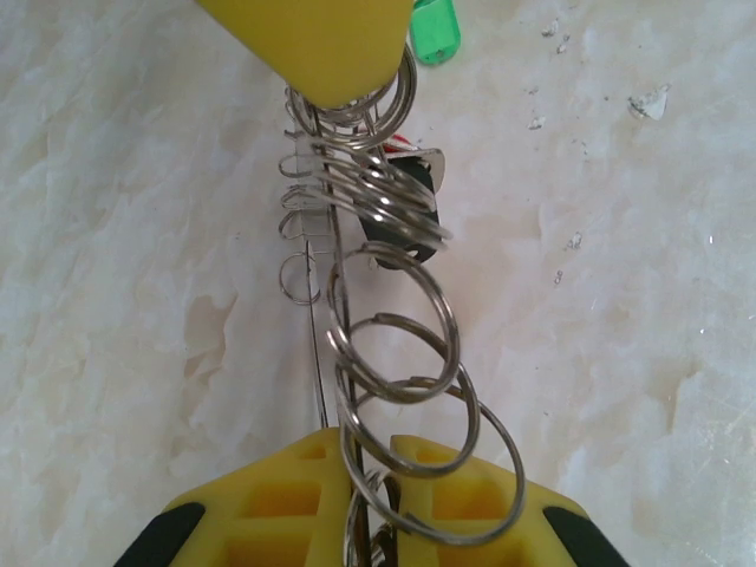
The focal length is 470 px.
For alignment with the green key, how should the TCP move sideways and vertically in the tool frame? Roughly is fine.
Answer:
3 cm right; 9 cm up
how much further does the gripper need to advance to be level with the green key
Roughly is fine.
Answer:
about 18 cm
